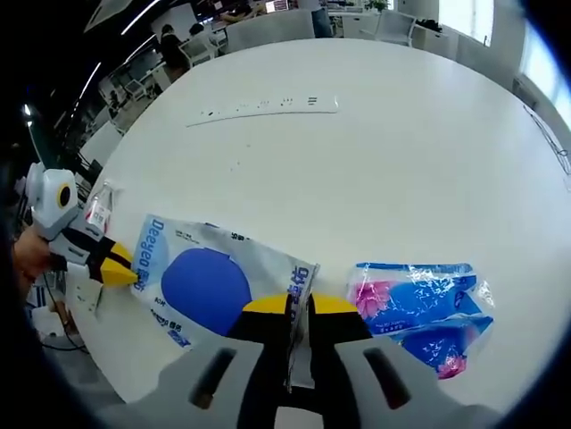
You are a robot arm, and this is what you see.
1. Tell me how far into the scene point (x=369, y=308) sits, measured from the camera. Measure in cm. Use a full sentence.
Point (x=369, y=308) is at a depth of 11.4 centimetres.
2. Point (x=352, y=211): less than 27 centimetres from camera? Return a boolean.
True
3. Point (x=266, y=260) and point (x=165, y=75): which is further from the camera? Use a full sentence.
Comparing how far point (x=266, y=260) and point (x=165, y=75) are from the camera, the farther is point (x=165, y=75).
